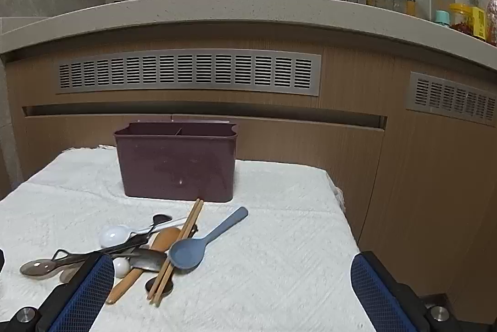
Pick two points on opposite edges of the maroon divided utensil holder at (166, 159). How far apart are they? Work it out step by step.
Actual span ≈ 13.1 cm
Edge pixels: (174, 199), (176, 121)
Span in the image = √((176 − 174)² + (199 − 121)²) = 78 px
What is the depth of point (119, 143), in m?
0.404
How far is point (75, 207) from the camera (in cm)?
39.9
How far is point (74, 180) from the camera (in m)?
0.478
